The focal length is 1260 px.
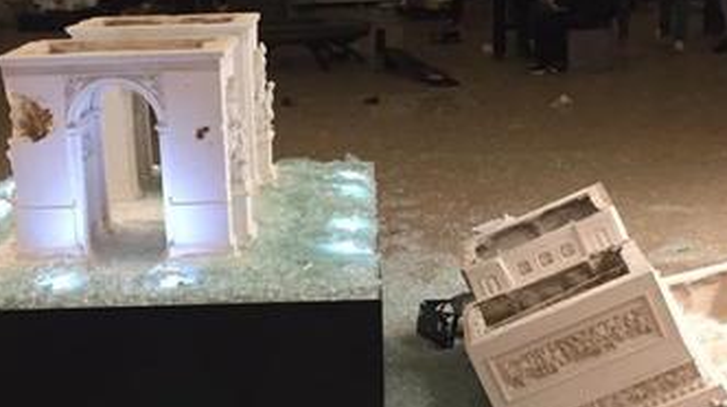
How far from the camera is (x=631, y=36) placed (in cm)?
1222

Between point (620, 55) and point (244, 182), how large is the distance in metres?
8.38

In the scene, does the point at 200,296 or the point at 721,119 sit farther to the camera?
the point at 721,119

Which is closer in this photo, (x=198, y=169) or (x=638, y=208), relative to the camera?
(x=198, y=169)

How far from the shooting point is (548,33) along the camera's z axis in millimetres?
9979

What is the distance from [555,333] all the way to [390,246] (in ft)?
7.23

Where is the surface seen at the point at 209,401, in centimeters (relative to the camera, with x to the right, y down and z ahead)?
(-33, 42, 267)

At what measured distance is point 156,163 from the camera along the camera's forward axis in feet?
11.7

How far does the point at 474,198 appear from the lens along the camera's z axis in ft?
19.5

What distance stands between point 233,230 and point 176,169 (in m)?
0.19

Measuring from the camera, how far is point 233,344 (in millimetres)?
2627

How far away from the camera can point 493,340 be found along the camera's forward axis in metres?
3.04

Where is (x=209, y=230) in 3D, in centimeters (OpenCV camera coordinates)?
(-35, 6, 281)

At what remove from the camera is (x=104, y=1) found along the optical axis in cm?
1473

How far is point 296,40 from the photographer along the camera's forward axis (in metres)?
10.0

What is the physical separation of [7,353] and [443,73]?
7.42 metres

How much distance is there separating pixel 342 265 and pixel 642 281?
0.70 m

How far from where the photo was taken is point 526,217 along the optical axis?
365 centimetres

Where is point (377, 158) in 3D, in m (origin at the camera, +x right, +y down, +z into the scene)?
(0.08, -0.25, 6.93)

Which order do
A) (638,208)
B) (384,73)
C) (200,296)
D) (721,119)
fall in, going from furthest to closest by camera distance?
(384,73) → (721,119) → (638,208) → (200,296)

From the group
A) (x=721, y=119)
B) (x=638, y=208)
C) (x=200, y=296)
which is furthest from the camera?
(x=721, y=119)

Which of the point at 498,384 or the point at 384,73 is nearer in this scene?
the point at 498,384

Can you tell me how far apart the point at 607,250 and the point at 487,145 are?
13.3 ft
